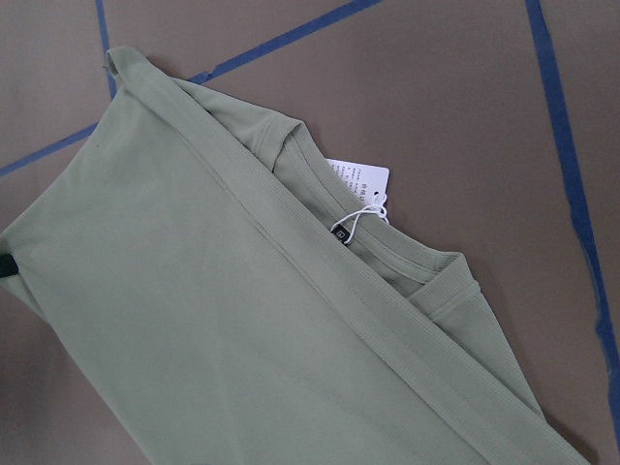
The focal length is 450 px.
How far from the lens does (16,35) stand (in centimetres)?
54.6

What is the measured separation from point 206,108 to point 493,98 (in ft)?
0.794

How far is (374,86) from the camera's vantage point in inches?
13.13

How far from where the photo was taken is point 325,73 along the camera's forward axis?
352mm

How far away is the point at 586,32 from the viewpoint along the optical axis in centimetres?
27.0

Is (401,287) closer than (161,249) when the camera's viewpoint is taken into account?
Yes

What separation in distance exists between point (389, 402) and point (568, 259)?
0.517ft

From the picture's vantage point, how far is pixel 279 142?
37.2 centimetres

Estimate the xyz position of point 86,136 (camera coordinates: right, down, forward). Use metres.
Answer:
(-0.244, -0.103, 0.486)

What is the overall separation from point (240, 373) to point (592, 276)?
278 mm

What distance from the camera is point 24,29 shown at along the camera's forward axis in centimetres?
53.8

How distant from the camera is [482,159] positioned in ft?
0.982

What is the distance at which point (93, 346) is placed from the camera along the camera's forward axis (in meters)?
0.477

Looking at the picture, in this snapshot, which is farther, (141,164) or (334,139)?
(141,164)

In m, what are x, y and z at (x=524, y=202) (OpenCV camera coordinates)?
(0.137, -0.018, 0.288)

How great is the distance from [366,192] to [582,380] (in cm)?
18.5

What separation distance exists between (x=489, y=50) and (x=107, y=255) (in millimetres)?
401

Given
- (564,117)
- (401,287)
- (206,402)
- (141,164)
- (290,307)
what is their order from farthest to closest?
(141,164)
(206,402)
(290,307)
(401,287)
(564,117)

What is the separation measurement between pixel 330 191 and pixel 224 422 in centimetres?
22.8

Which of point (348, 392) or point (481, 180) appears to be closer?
point (481, 180)

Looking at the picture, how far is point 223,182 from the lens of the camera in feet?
1.293

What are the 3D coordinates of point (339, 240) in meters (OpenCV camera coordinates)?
(0.022, 0.007, 0.347)

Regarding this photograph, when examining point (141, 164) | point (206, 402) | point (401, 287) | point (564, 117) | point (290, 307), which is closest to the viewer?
point (564, 117)
